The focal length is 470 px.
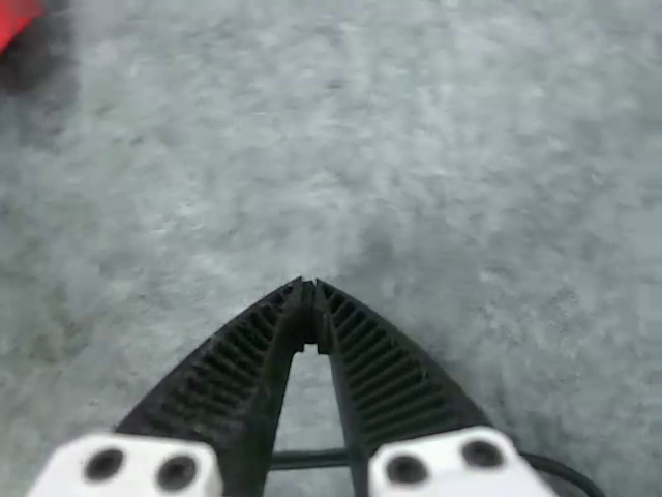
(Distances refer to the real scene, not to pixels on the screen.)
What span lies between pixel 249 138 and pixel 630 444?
0.14m

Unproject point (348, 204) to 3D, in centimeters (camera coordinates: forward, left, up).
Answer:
(14.1, -0.7, 1.1)

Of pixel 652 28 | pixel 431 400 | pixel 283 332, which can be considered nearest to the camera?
pixel 431 400

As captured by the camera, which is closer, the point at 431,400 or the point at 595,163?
the point at 431,400

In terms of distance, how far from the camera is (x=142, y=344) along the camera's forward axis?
146mm

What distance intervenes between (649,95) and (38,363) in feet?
0.66

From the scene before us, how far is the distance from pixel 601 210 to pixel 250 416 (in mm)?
112

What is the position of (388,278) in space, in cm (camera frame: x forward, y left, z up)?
(13.9, -1.9, -1.1)

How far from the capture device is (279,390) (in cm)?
10.7

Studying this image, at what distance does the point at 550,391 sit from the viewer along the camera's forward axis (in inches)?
5.27

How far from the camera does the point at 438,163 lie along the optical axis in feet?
0.46

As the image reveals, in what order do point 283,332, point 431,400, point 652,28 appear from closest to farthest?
point 431,400
point 283,332
point 652,28

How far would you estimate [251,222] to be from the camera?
14.4 cm

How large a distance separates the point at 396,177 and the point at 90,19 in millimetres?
109

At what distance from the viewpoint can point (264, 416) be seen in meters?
0.10

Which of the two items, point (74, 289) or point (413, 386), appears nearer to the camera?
point (413, 386)

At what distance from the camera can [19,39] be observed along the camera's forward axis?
15.1 cm

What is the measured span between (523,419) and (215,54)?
5.57 inches

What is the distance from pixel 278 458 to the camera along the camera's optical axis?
0.14m

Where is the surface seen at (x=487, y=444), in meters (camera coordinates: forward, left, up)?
(0.077, -0.026, -0.033)

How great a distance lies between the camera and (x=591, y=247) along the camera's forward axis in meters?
0.14

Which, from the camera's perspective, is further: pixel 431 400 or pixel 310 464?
pixel 310 464

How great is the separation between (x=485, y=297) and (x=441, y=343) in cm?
1.8
